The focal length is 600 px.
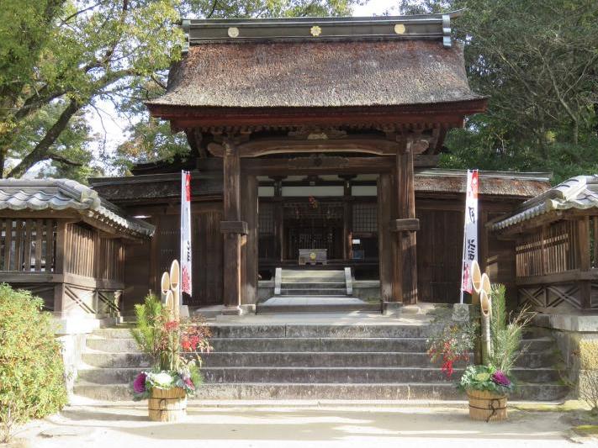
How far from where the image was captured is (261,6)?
18.8 metres

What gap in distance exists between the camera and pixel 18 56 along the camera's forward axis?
13.5 m

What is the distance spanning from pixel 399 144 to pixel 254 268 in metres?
3.89

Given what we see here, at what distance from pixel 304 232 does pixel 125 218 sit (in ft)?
35.1

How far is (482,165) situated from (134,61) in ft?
43.1

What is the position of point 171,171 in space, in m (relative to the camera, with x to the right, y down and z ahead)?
(-3.78, -1.55, 18.02)

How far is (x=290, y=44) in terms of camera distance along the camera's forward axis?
1443cm

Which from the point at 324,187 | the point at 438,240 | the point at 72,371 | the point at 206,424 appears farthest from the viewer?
the point at 324,187

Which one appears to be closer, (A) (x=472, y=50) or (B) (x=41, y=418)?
(B) (x=41, y=418)

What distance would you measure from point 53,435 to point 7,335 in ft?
4.08

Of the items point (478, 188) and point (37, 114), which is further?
point (37, 114)

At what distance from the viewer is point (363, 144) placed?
12.1 metres

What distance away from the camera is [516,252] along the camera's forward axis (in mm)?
12623

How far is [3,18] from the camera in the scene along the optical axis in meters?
12.8

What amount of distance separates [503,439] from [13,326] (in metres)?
5.60

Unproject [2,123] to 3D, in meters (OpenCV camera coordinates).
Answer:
(-6.92, -2.36, 14.21)

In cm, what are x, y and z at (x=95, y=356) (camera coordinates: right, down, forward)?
(-318, 208, 947)

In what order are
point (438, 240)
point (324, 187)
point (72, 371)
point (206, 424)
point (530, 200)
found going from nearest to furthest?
point (206, 424) → point (72, 371) → point (530, 200) → point (438, 240) → point (324, 187)

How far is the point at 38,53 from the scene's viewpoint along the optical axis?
540 inches

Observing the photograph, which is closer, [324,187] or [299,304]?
[299,304]

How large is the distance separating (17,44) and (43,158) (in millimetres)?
6273

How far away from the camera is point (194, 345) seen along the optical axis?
774cm

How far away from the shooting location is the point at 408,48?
550 inches
